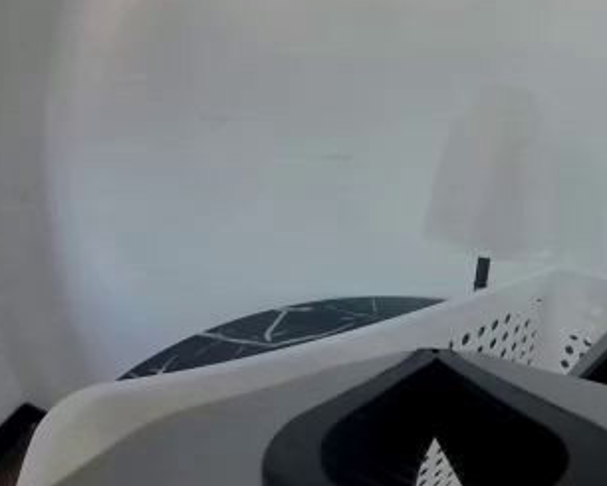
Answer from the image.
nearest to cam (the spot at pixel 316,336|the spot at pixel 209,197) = The spot at pixel 316,336.
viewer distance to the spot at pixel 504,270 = 56.0 centimetres.
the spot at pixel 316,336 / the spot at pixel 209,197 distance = 36.0 centimetres.
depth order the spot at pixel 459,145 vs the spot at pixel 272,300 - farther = The spot at pixel 272,300.
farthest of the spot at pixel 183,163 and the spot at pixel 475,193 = The spot at pixel 183,163.
